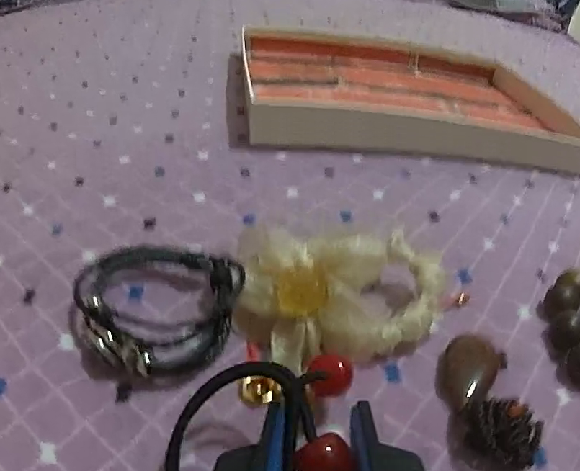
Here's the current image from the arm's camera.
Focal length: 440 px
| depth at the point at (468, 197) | 27.6 cm. |
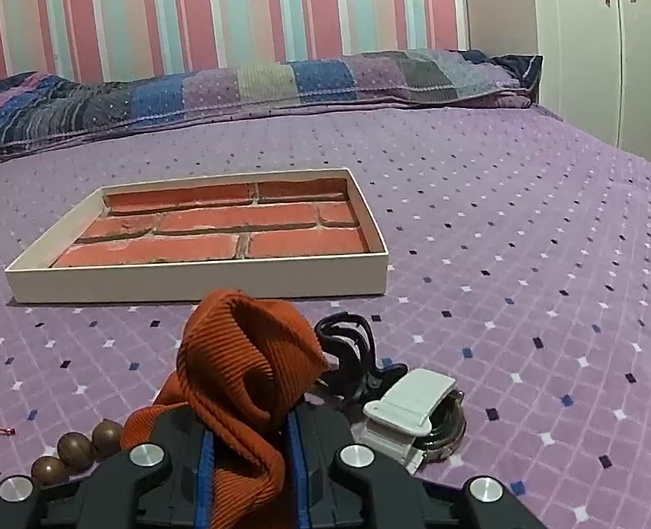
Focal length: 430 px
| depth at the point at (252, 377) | 9.4 cm. |
